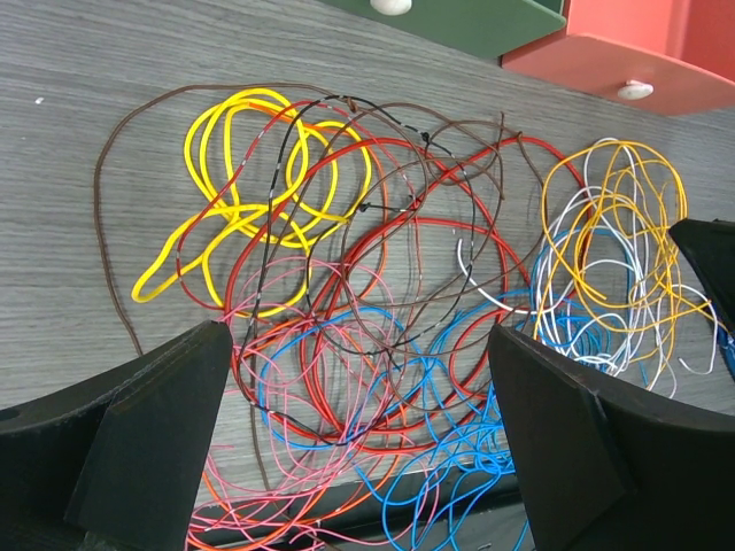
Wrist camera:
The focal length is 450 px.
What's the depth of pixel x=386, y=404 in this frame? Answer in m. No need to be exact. 0.29 metres.
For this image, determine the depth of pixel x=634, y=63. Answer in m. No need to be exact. 0.28 metres.
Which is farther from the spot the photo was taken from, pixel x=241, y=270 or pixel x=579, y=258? Pixel x=579, y=258.
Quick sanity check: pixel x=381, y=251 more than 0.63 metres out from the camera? No.
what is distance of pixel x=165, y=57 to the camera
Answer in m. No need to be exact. 0.22 metres.
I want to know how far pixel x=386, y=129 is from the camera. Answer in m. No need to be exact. 0.27 metres.
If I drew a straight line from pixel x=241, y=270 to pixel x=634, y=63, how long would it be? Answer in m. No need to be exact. 0.27 metres.
